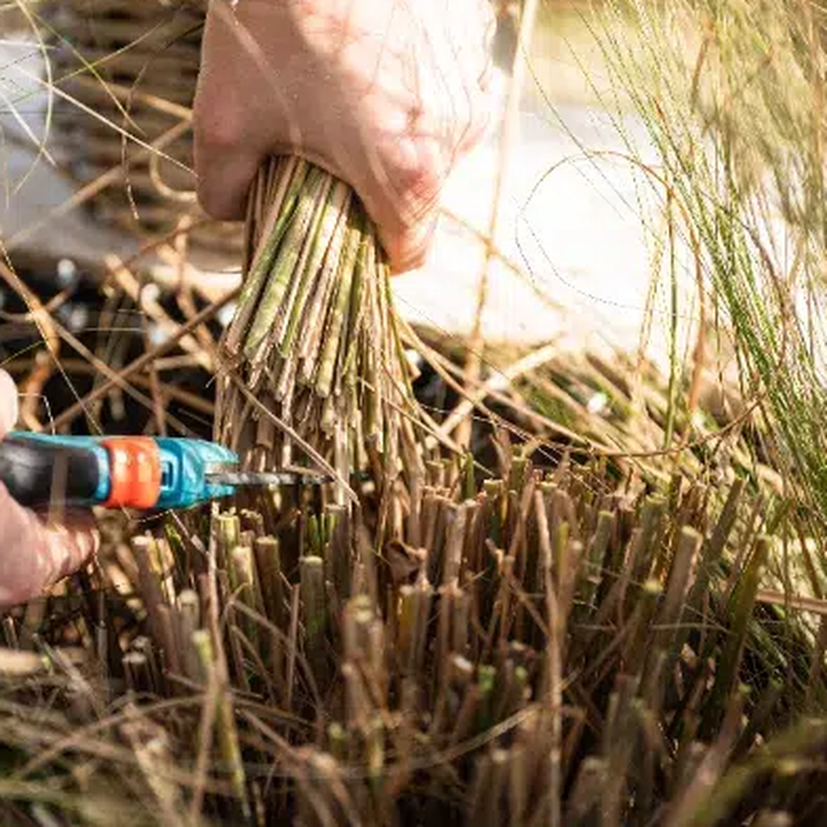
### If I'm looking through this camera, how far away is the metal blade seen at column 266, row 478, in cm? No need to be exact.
91 centimeters

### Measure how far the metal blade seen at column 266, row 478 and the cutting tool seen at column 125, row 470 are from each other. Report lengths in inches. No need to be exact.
3 inches

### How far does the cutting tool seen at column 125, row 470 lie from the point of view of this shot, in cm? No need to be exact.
86 centimeters

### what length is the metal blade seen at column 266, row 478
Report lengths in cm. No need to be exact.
6 centimeters

